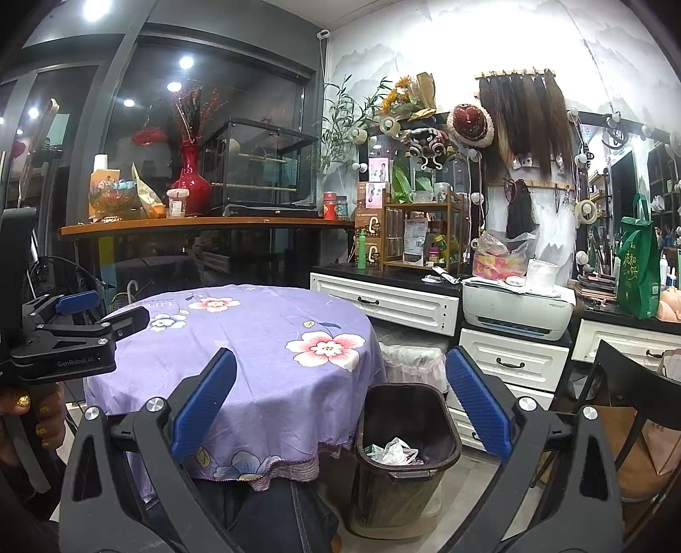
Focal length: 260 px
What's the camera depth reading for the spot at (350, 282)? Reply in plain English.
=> The camera's distance to the spot at (350, 282) comes out to 47.4 inches.
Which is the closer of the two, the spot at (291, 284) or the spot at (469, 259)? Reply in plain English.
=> Between the spot at (291, 284) and the spot at (469, 259), the one that comes first in depth is the spot at (469, 259).
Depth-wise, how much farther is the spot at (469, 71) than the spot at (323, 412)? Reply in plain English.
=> The depth gap between the spot at (323, 412) and the farther spot at (469, 71) is 24.2 inches.
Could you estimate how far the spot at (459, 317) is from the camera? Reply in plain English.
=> The distance from the camera to the spot at (459, 317) is 34.9 inches.
